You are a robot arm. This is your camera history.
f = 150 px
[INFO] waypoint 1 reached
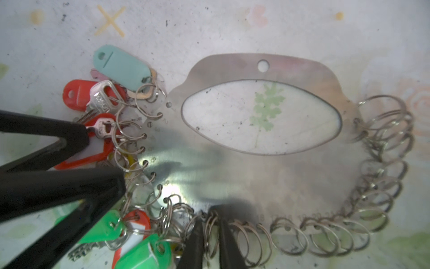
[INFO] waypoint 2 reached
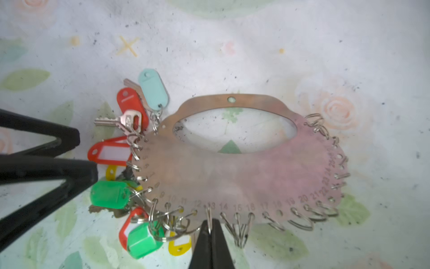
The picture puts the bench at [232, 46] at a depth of 174 millimeters.
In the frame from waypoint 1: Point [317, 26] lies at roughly 113 millimeters from the camera.
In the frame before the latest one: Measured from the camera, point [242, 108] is 113 millimeters away.
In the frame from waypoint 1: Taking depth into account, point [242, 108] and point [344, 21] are 97 millimeters apart.
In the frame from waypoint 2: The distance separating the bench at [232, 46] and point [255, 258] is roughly 209 millimeters.
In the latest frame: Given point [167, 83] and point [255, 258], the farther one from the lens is point [167, 83].
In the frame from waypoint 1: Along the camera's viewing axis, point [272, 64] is 112 millimeters out.
